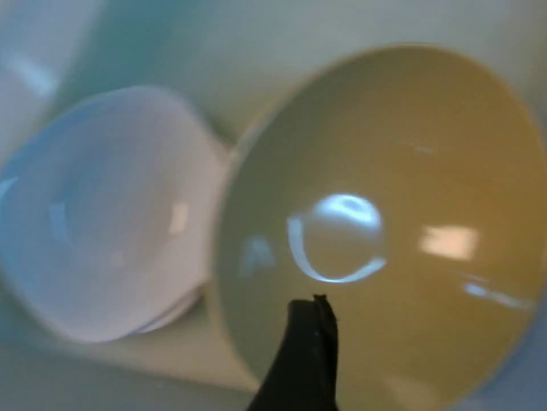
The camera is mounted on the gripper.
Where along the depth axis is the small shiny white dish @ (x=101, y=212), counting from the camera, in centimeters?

~32.9 cm

